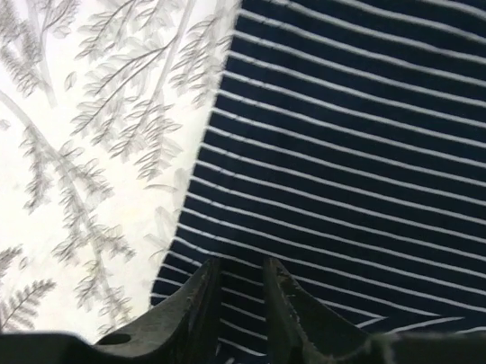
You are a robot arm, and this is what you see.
1. To center the gripper on the striped cloth at column 407, row 168, go left or right?
1: right
2: left
1: right
2. What is the projected distance from the fingertips to the striped cloth at column 407, row 168 along the approach direction?
0.8 in
